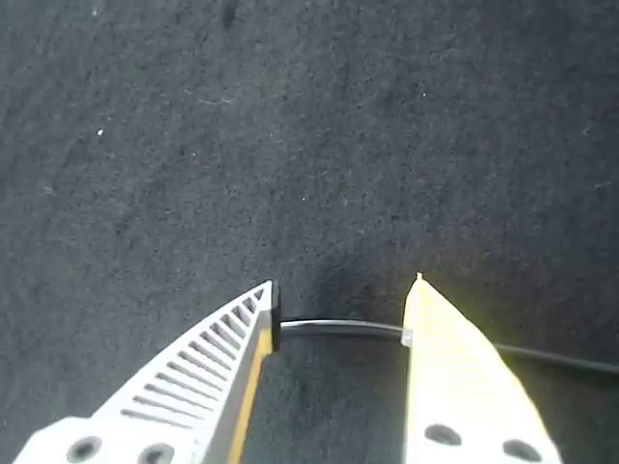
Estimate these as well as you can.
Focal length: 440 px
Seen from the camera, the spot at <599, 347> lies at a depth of 12.2 centimeters.
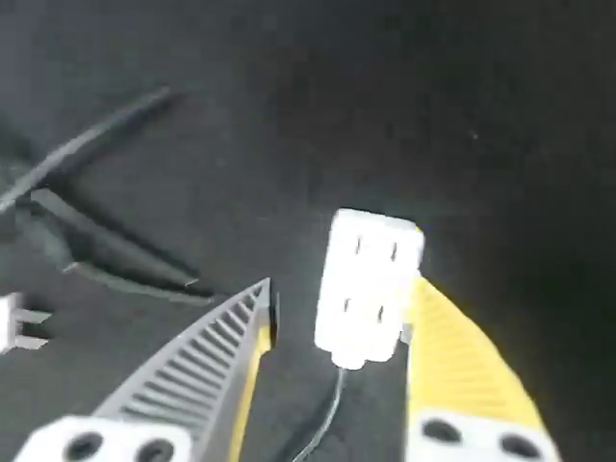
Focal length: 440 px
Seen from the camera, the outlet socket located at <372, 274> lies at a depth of 12.7 centimeters.
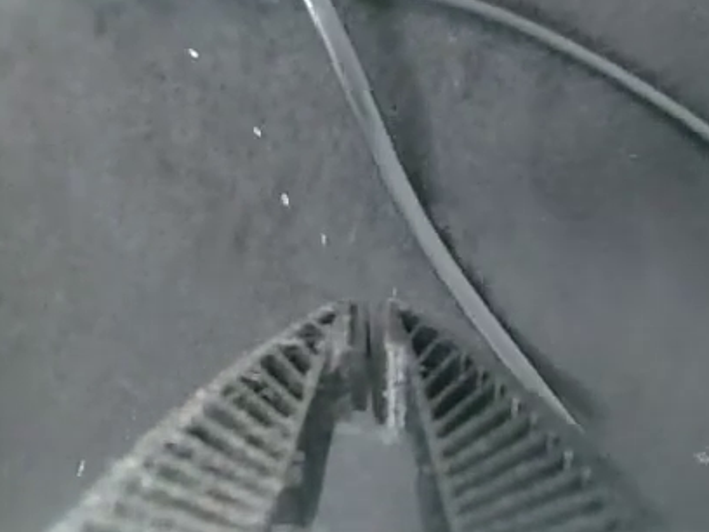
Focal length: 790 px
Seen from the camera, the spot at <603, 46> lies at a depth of 14.5 centimeters.
